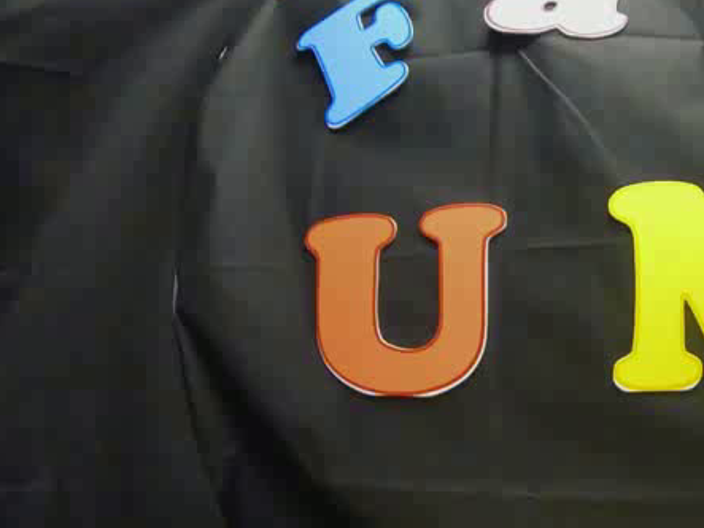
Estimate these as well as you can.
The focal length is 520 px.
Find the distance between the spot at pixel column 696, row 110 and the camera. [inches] Roughly 21.5 inches from the viewpoint.
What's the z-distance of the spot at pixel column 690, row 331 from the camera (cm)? 48.9 centimeters or so.
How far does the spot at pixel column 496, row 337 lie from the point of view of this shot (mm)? I'd say 616 millimeters.
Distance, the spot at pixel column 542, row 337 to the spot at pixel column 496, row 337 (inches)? Roughly 2.4 inches in a straight line.
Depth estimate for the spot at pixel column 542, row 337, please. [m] The camera is 0.584 meters from the spot at pixel column 542, row 337.
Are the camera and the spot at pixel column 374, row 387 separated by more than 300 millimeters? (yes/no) Yes.
